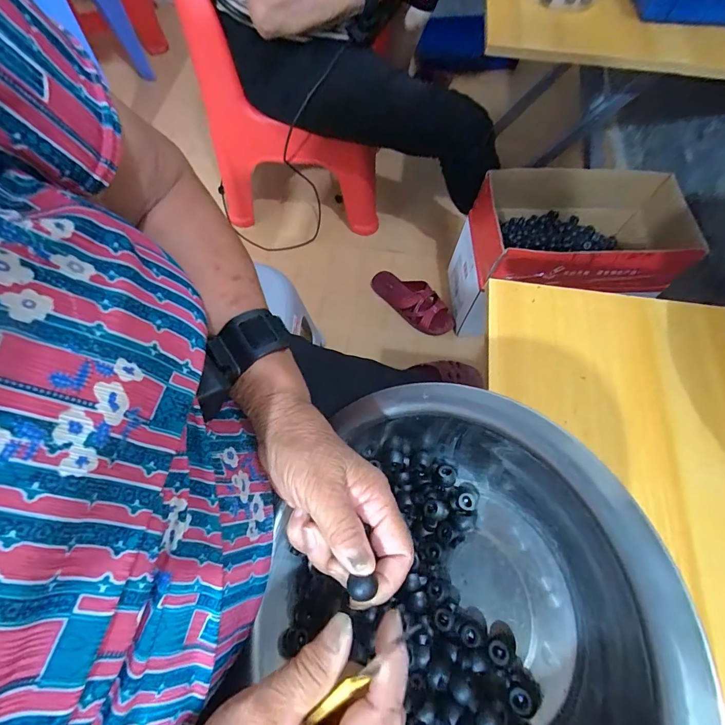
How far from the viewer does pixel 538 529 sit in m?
0.29

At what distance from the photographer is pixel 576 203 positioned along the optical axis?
0.83 meters

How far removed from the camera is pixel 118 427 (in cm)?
15.6

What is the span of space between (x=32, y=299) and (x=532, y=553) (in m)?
0.33

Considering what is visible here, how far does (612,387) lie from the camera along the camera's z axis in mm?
364

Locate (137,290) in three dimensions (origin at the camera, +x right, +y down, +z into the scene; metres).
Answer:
(-0.102, -0.033, 0.173)

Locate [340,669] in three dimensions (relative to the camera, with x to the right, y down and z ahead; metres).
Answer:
(-0.011, 0.160, 0.199)

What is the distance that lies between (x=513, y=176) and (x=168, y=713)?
0.89m

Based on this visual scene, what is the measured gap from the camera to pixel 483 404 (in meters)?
0.26

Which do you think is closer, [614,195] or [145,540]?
[145,540]

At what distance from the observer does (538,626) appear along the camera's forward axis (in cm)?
26.5

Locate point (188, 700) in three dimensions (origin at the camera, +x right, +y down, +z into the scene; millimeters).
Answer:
(-98, 191, 215)

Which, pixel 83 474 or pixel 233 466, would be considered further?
pixel 233 466

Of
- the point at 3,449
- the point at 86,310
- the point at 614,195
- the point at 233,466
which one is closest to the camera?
the point at 3,449

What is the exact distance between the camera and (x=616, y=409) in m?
0.37

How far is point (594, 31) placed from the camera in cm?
67.7

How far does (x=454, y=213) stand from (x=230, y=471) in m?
1.06

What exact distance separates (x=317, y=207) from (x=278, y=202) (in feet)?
0.40

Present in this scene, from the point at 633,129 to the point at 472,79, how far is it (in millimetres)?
626

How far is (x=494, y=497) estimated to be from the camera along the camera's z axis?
0.31m

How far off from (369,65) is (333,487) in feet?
2.62

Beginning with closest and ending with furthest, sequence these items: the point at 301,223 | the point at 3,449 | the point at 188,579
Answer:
the point at 3,449 < the point at 188,579 < the point at 301,223

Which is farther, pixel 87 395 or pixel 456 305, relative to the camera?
pixel 456 305
